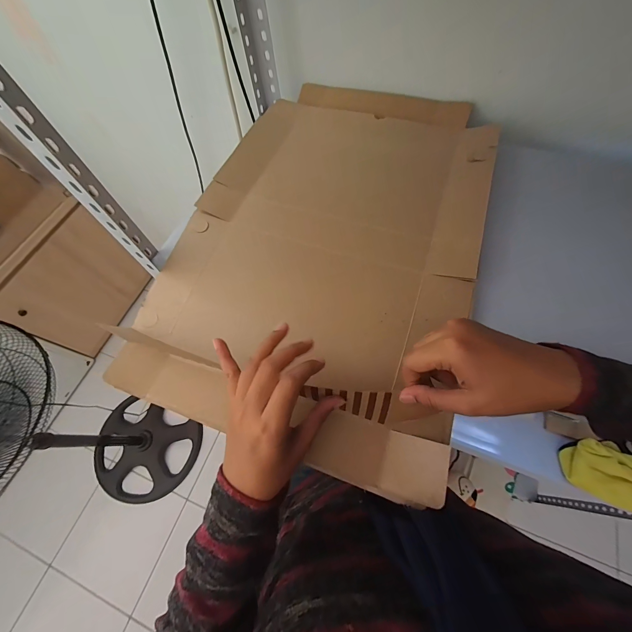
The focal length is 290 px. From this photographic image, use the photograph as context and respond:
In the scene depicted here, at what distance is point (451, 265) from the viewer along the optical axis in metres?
0.345

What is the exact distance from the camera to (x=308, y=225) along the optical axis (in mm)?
404

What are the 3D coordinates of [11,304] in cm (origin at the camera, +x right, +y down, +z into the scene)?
(-114.1, -4.2, 108.6)

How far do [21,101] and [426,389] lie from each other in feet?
1.354

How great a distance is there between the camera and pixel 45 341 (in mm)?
1211

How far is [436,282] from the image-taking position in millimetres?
340

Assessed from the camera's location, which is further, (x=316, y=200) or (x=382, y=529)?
(x=316, y=200)

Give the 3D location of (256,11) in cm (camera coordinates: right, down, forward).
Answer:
(-9.1, -46.2, 44.0)

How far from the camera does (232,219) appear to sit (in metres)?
0.408

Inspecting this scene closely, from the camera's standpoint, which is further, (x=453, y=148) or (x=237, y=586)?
(x=453, y=148)

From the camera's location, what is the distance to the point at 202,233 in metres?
0.399

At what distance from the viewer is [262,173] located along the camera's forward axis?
446mm

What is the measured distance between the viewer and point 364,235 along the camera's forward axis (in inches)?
15.50

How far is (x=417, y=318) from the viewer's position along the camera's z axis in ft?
1.072

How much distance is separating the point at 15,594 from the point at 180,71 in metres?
1.948

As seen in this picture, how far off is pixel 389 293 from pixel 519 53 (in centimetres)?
44.0

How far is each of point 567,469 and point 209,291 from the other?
0.753 meters

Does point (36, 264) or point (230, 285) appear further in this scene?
point (36, 264)

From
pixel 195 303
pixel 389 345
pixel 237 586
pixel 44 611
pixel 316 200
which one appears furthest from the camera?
pixel 44 611

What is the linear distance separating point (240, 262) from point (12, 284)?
1246mm

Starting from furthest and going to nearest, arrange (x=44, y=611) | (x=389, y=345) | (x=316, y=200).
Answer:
1. (x=44, y=611)
2. (x=316, y=200)
3. (x=389, y=345)

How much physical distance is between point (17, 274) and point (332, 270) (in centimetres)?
135.4

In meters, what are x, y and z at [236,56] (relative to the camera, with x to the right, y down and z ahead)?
(-0.139, -0.454, 0.508)
